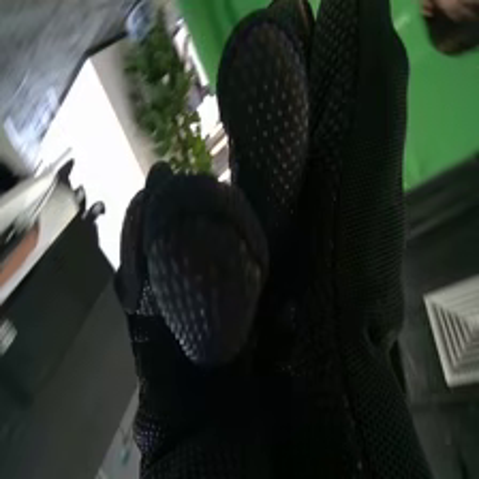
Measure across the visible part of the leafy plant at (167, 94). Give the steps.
Actual span ≈ 76.2 cm
Edges: (130, 103), (190, 89)
Apparent span = sqrt((190 - 130)^2 + (103 - 89)^2) = 62 px
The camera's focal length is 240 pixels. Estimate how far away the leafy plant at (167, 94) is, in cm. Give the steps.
Distance from the camera = focal length * actual span / apparent span = 240 * 76.2 / 62 = 295.0 cm
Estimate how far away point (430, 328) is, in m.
2.219
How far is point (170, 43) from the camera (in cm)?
273.9
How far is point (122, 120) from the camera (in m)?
2.852
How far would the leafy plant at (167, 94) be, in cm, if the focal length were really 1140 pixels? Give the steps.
Distance from the camera = focal length * actual span / apparent span = 1140 * 76.2 / 62 = 1401.1 cm
